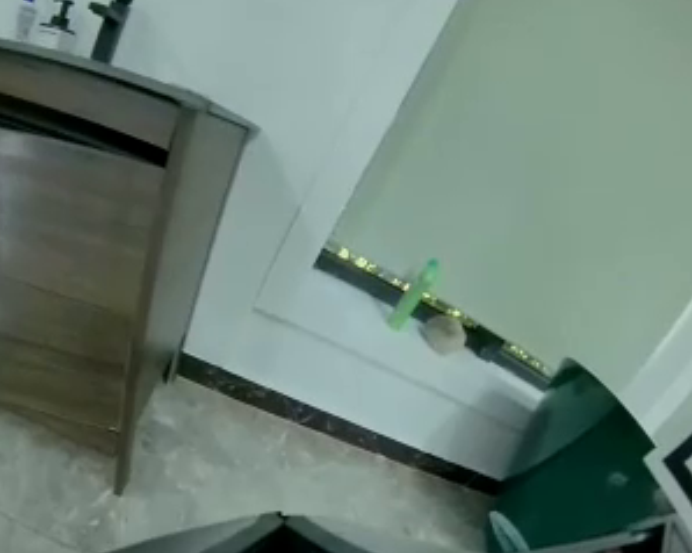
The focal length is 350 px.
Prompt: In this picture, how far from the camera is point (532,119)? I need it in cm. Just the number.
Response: 103.1

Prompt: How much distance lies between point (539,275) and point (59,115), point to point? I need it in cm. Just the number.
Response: 136.3

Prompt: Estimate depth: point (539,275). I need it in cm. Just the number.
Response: 121.5

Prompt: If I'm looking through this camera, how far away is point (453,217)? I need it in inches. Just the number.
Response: 43.9

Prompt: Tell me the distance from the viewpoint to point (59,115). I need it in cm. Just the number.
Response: 32.9

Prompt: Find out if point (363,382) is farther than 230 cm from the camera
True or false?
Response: False.

